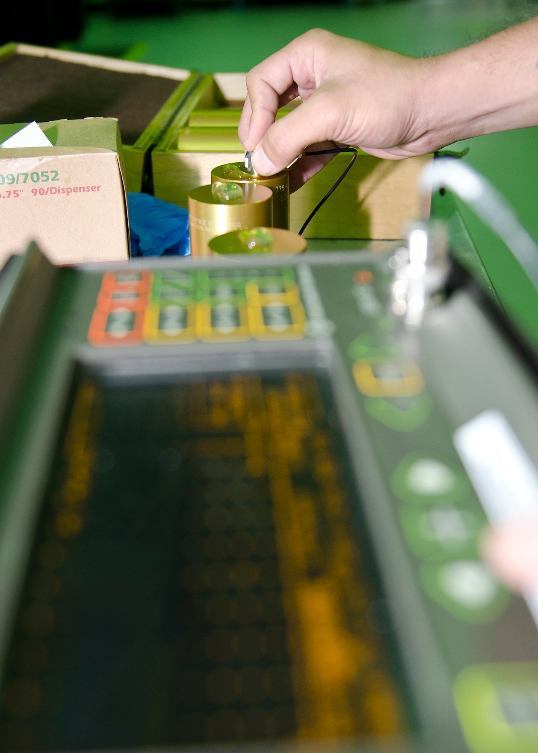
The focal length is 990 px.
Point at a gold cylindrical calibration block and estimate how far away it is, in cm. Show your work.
Position in the image: (225, 214)
Edges: (189, 226), (272, 198)
Size in the image = sqrt((272 - 189)^2 + (226 - 198)^2) = 88 px
Actual size ≈ 7.5 cm
Distance from the camera = focal length * actual size / size in the image = 990 * 7.5 / 88 = 84.4 cm
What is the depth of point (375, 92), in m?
0.969
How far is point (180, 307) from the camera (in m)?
0.714
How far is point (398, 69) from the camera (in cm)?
97.8
